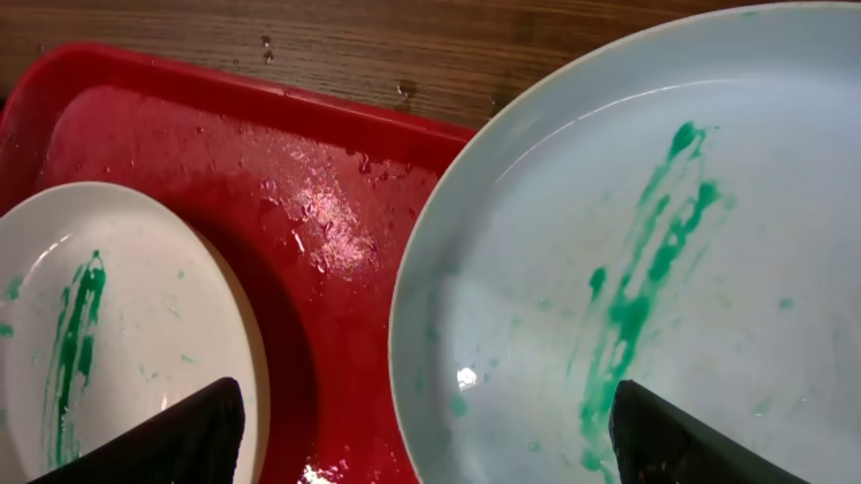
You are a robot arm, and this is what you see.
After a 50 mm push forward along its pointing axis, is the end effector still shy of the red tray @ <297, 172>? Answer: yes
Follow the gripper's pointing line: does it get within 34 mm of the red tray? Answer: no
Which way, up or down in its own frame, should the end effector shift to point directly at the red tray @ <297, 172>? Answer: up
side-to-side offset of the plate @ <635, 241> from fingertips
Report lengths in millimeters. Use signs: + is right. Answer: 62
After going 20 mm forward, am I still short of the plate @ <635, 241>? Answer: yes
